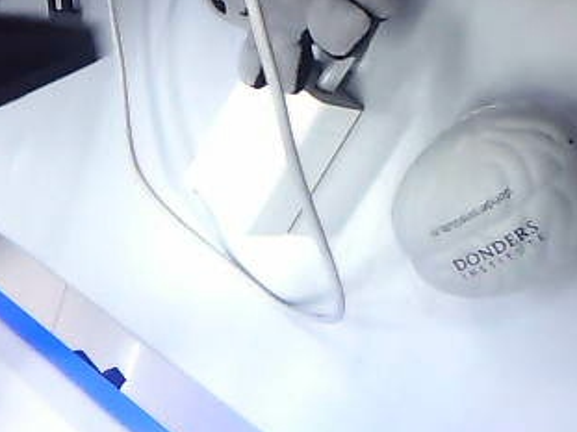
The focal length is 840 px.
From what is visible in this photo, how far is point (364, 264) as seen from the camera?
34.3 cm

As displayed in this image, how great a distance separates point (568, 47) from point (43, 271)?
322mm

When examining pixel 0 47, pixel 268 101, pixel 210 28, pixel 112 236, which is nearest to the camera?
pixel 0 47

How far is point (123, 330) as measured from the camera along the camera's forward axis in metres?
0.45

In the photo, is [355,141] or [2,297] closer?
[355,141]

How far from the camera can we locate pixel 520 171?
249mm

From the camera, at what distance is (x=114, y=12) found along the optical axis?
44.8 cm

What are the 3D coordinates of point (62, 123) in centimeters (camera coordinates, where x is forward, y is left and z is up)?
(48.0, 12.6, 5.2)

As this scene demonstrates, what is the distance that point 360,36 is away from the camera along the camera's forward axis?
0.936 ft

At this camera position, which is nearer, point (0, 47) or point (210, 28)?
point (0, 47)

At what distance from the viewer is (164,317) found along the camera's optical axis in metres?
0.42

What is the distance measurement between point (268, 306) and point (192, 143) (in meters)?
0.09

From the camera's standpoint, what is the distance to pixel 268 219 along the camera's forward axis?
0.35 meters

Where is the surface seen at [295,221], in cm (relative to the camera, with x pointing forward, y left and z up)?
(36.6, -0.3, -0.2)

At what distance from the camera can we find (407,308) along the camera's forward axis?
12.98 inches

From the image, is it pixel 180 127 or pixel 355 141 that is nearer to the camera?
pixel 355 141

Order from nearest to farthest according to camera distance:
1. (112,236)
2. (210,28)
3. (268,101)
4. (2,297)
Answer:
1. (268,101)
2. (210,28)
3. (112,236)
4. (2,297)

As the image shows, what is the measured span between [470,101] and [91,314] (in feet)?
0.84

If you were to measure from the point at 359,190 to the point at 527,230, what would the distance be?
10.4 centimetres

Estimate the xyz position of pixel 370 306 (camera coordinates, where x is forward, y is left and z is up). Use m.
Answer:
(0.341, -0.033, -0.037)

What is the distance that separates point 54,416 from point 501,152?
0.32m

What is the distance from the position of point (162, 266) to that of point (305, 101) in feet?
0.46

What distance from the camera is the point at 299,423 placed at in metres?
0.36
